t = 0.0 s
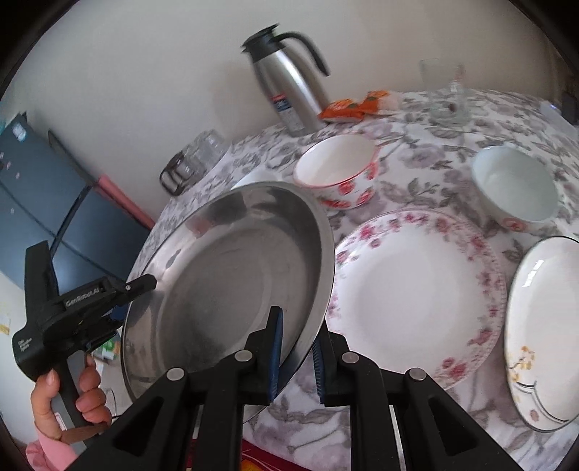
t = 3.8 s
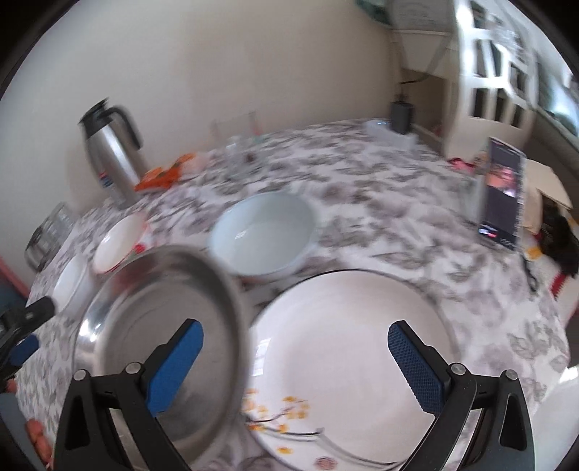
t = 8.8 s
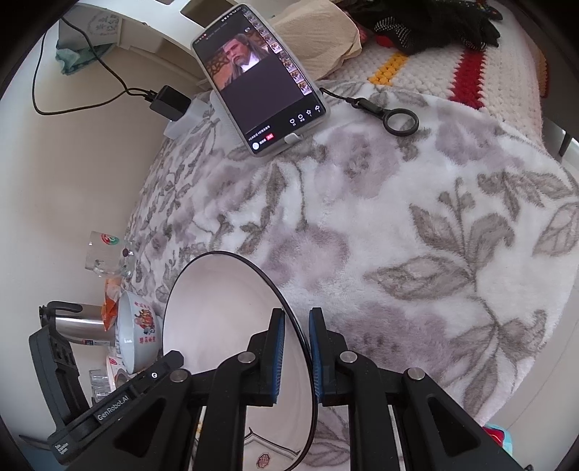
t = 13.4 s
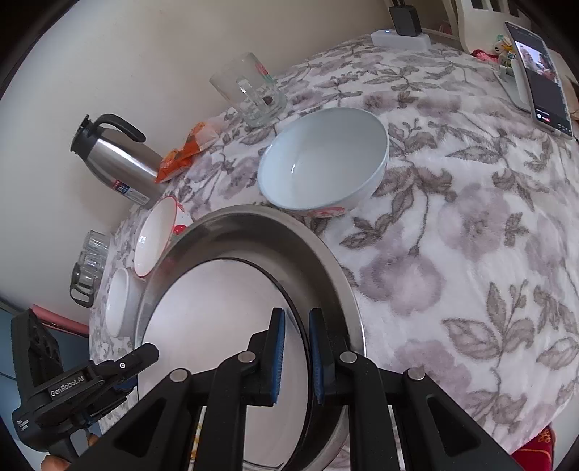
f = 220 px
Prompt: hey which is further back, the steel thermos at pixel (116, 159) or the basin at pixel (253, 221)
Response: steel thermos

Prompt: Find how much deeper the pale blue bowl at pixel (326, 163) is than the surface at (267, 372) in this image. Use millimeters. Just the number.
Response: 120

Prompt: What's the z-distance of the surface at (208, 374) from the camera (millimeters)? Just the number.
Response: 72

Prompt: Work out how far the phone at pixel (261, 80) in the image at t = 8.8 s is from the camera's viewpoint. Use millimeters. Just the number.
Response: 139

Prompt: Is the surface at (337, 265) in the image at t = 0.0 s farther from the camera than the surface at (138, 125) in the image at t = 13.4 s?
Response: nope

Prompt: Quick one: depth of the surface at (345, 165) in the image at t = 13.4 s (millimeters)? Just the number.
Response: 182

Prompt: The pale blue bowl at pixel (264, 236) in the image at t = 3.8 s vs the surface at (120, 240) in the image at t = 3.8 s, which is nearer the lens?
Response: pale blue bowl at pixel (264, 236) in the image at t = 3.8 s

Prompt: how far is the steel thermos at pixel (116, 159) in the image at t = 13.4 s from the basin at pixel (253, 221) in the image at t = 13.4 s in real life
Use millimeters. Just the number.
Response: 414

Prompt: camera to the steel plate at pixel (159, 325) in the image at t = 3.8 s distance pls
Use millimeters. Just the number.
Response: 195

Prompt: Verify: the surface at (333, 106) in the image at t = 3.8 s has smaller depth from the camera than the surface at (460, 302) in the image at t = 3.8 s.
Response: nope

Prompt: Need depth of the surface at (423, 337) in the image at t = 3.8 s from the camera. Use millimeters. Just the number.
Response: 165

